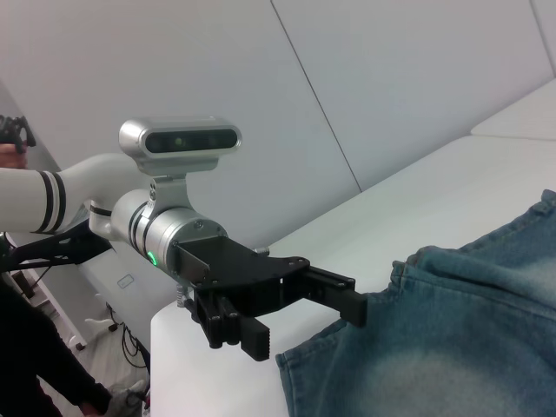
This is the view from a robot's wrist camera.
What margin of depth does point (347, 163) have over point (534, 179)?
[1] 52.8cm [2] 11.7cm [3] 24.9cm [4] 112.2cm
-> 3
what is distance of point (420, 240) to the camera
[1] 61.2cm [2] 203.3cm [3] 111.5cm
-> 1
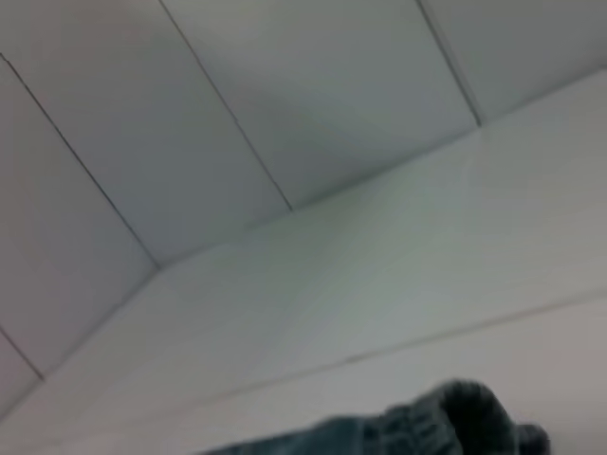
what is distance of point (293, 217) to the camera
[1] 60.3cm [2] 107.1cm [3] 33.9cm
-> 2
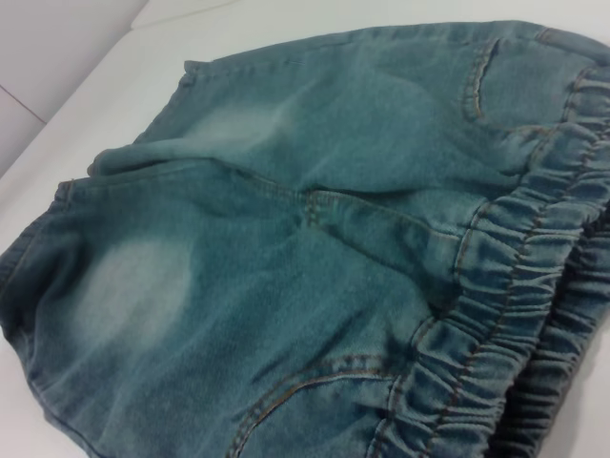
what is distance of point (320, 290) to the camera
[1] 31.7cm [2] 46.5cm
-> 1
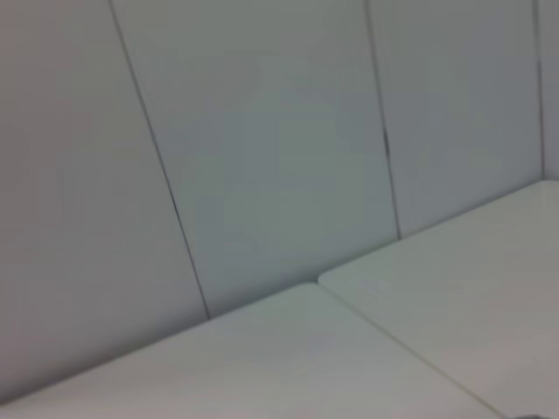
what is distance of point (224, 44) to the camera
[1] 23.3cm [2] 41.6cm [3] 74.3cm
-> 3
